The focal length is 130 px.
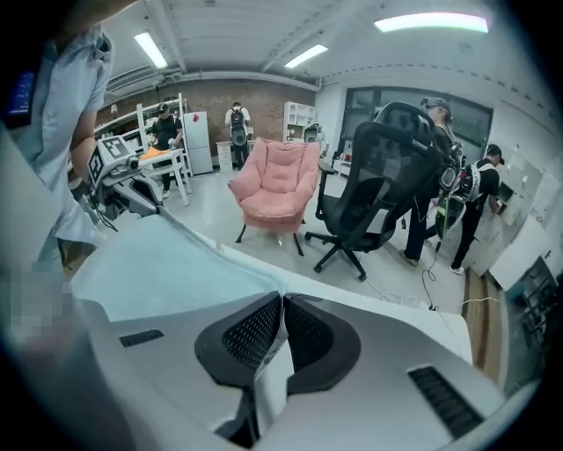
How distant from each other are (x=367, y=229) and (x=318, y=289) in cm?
67.9

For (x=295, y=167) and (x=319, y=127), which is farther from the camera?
(x=319, y=127)

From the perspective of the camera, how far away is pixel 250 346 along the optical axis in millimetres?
71

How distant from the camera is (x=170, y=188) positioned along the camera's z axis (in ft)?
7.539

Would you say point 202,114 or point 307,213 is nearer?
point 307,213

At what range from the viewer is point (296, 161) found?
1181mm

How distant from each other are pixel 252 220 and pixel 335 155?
3786 mm

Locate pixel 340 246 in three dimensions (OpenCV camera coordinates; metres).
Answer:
(0.500, 0.151, 1.079)

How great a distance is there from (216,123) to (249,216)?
3.415 metres

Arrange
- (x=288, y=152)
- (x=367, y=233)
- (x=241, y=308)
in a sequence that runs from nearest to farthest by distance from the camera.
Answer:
(x=241, y=308) < (x=367, y=233) < (x=288, y=152)

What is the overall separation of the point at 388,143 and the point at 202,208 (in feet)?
6.612

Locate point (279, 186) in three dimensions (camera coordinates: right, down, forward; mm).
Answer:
(-29, -390, 1196)

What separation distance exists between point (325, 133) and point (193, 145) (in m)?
3.641

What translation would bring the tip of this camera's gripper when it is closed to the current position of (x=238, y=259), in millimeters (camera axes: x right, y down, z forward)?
(-48, -14, 56)

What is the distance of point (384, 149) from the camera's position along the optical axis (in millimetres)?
418

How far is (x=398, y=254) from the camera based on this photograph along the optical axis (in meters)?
1.185

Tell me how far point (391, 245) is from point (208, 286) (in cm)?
179.1

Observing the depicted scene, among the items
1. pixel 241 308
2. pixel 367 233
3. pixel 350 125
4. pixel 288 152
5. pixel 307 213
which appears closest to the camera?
pixel 241 308

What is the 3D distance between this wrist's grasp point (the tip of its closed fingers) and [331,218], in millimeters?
749

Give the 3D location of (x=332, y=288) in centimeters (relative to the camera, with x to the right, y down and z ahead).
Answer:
(6.3, 7.6, 15.5)

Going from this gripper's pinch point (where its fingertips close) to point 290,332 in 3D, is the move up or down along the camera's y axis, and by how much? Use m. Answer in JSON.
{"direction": "down", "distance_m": 0.032}

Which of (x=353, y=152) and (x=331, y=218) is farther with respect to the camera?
(x=331, y=218)

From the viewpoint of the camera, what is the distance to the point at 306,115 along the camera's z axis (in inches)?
130.52

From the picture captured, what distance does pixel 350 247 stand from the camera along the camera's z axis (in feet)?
2.549

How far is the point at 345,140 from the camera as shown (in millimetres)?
3344

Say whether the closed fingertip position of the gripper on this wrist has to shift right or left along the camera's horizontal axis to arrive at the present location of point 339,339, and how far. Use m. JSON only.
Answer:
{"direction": "right", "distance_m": 0.035}

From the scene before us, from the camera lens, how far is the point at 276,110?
3.072 m
